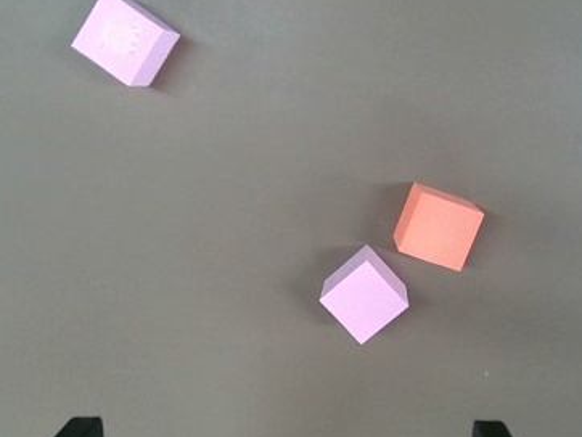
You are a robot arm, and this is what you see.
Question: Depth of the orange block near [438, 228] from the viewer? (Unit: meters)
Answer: Looks like 0.574m.

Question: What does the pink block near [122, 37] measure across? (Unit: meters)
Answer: Close to 0.076m.

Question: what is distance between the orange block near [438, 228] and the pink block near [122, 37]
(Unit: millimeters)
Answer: ~331mm

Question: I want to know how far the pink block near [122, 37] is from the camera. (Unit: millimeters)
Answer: Around 550mm.

